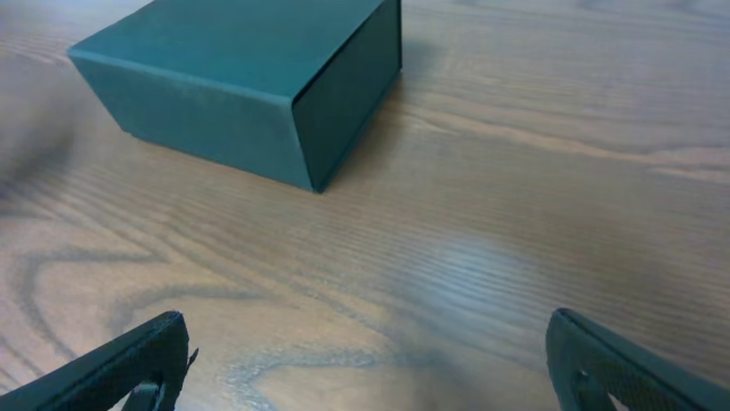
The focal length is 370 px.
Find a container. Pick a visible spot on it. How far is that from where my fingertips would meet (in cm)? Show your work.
Where the fingertips would meet: at (360, 339), depth ≈ 9.5 cm
Container: at (228, 79), depth ≈ 23.2 cm
Ahead = object depth − fingertip depth = 23.2 − 9.5 = 13.7 cm
Right of the fingertips ≈ -8.3 cm
Down from the fingertips ≈ -11.3 cm
Total distance = √(ahead² + right² + down²) = √(13.7² + (-8.3)² + (-11.3)²) = 19.6 cm
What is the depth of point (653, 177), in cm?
26.0
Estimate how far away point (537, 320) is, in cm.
20.7
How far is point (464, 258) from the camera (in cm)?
23.6
